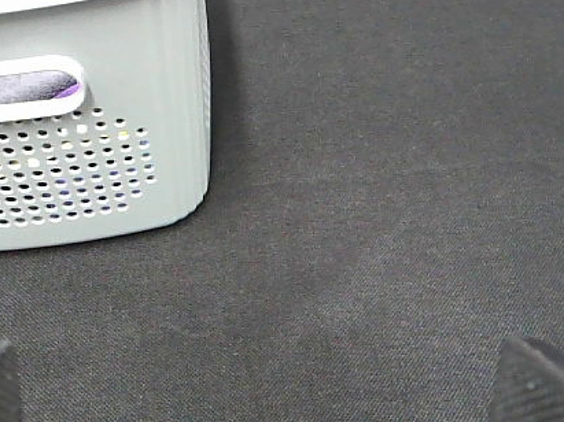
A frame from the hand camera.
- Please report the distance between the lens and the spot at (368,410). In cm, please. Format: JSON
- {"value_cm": 36.0}
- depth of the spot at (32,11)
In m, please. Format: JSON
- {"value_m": 0.278}
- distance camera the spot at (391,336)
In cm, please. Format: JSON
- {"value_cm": 38.8}
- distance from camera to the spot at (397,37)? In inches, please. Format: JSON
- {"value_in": 22.2}
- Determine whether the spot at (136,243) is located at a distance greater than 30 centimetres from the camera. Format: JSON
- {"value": true}
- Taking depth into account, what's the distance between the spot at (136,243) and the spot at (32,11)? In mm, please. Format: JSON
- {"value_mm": 180}
